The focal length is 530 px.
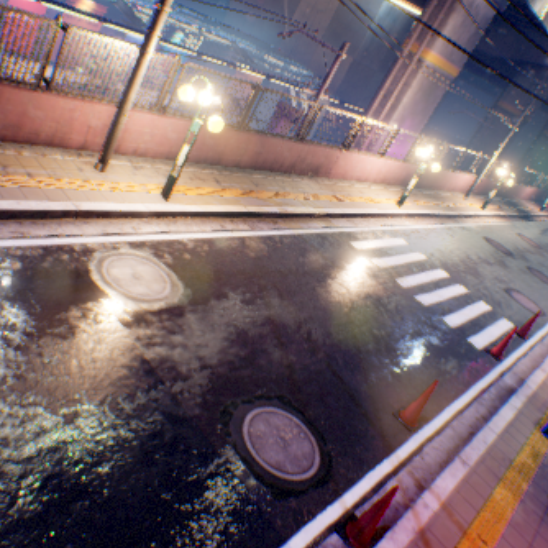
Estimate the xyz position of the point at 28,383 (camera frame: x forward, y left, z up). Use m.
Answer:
(5.62, 2.51, -1.09)

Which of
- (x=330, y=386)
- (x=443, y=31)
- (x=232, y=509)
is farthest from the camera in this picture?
(x=443, y=31)

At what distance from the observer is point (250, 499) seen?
5.75m

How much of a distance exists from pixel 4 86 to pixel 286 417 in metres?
6.72

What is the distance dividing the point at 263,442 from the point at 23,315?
10.5 ft

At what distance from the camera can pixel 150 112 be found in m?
10.7

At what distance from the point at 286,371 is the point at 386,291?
4.99m

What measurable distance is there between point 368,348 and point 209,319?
10.3ft

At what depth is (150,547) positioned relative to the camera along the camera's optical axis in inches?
191

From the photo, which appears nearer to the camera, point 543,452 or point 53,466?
point 53,466

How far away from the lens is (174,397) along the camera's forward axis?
6394mm

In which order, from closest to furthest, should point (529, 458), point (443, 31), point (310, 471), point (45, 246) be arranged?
1. point (310, 471)
2. point (45, 246)
3. point (529, 458)
4. point (443, 31)

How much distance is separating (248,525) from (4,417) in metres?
2.58

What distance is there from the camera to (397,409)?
8309 millimetres

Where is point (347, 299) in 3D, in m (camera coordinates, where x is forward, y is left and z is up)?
(10.75, -1.50, -0.47)

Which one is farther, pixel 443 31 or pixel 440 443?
pixel 443 31

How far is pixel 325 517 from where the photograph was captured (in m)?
6.02

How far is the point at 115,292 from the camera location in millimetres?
7453

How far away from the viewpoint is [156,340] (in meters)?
7.06

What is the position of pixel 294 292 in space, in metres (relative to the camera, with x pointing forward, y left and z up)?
(9.91, -0.40, -0.31)

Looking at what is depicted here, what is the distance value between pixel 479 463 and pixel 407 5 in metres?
20.0

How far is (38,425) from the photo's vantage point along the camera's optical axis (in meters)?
5.29

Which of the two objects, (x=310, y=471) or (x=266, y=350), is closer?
(x=310, y=471)
